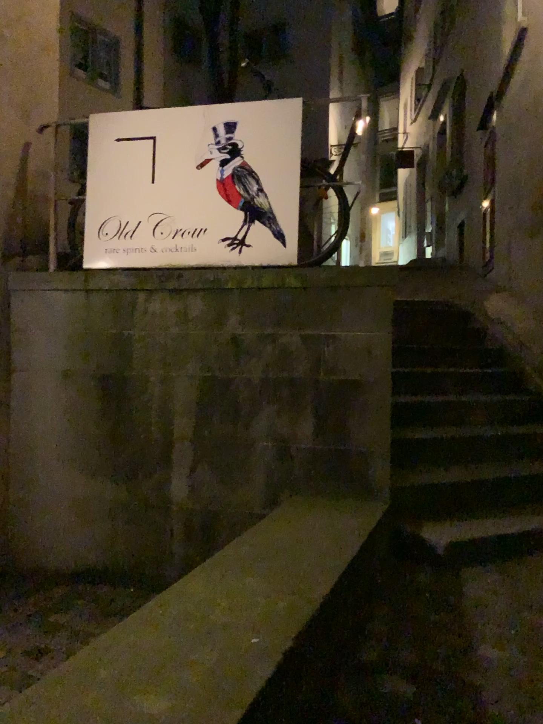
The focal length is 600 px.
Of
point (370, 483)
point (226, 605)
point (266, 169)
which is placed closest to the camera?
point (226, 605)

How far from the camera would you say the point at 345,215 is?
3262mm

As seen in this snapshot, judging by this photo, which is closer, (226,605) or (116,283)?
(226,605)

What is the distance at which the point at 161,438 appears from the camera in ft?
10.8

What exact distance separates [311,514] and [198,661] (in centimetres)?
133

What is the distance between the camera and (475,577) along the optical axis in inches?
105

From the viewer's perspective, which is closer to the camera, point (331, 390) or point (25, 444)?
point (331, 390)

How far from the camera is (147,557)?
3.31 m

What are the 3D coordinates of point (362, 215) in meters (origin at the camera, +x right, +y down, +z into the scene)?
(0.48, -0.73, 3.15)

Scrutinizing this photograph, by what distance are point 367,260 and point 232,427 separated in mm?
1143

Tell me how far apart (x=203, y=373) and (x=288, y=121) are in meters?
1.43

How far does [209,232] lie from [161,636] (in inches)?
88.0

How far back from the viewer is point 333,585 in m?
1.95

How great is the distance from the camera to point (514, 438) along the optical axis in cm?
385

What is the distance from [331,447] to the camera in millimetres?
3068

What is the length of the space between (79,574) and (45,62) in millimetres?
3042

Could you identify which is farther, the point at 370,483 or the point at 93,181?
the point at 93,181

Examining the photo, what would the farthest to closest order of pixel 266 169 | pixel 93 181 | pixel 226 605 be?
pixel 93 181
pixel 266 169
pixel 226 605

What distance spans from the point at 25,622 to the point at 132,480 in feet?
2.80

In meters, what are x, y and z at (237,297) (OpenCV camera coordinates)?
(-0.18, -0.31, 3.20)

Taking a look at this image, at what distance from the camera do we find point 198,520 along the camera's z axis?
324 centimetres

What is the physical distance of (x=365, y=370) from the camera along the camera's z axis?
3.01 m

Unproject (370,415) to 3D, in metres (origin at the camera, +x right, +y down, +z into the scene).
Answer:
(0.51, 0.31, 3.03)
